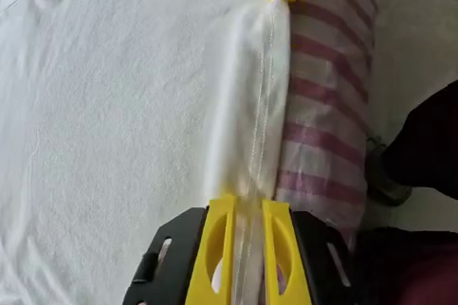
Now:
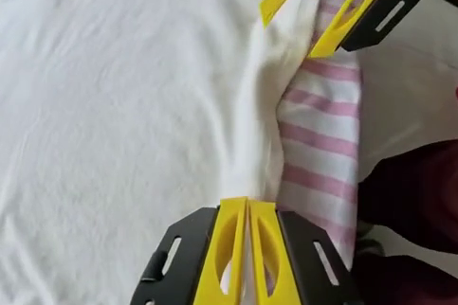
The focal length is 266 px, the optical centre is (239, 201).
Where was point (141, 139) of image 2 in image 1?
[130, 153]
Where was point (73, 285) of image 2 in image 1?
[92, 298]
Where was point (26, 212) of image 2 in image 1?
[42, 233]
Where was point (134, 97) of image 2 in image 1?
[117, 108]
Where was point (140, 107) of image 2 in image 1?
[125, 119]
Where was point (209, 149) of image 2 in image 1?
[195, 156]
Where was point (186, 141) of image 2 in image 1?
[172, 150]
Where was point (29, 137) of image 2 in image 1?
[34, 162]
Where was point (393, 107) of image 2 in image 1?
[424, 59]
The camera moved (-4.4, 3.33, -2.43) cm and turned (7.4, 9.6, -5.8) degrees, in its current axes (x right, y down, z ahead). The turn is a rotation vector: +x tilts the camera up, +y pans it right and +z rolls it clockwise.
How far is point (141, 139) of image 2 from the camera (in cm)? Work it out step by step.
Match in image 1: (130, 153)
Lens distortion: too large to triangulate
Estimated depth: about 25.3 cm
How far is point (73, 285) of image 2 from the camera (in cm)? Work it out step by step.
Match in image 1: (92, 298)
Lens distortion: too large to triangulate
Estimated depth: about 24.3 cm
